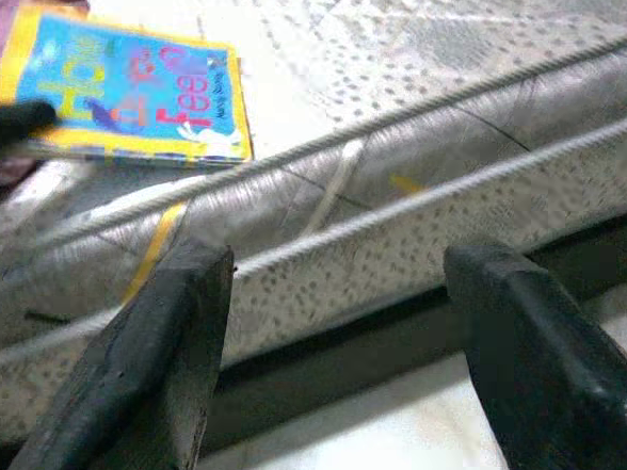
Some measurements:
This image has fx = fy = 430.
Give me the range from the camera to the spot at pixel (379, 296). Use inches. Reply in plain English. The range from the camera to the spot at pixel (379, 296) is 16.7 inches.
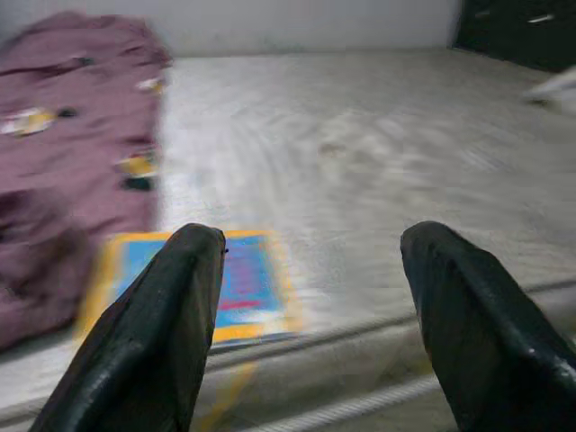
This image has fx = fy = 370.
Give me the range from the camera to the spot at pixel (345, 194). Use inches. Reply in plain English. The range from the camera to the spot at pixel (345, 194) is 21.0 inches.
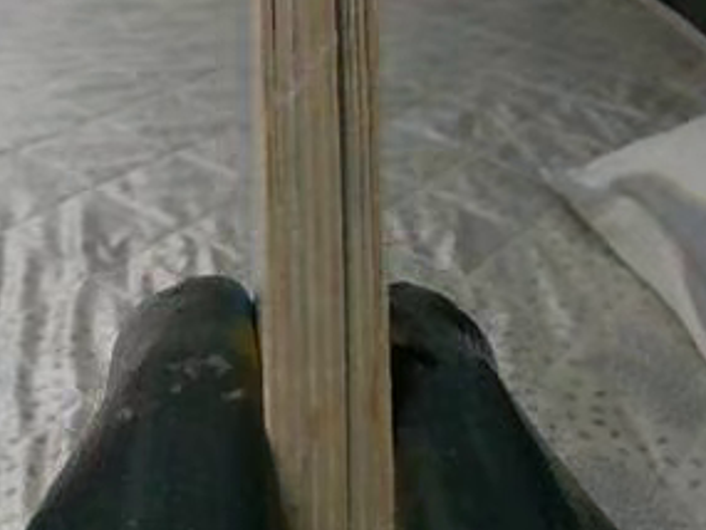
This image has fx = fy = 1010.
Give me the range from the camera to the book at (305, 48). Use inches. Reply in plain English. The range from the camera to the book at (305, 48) is 2.9 inches.
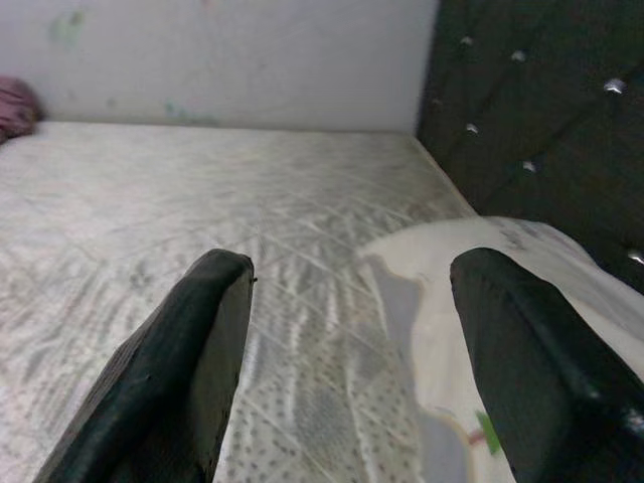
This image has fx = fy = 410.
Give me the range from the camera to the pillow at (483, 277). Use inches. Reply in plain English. The range from the camera to the pillow at (483, 277) is 3.5 inches.
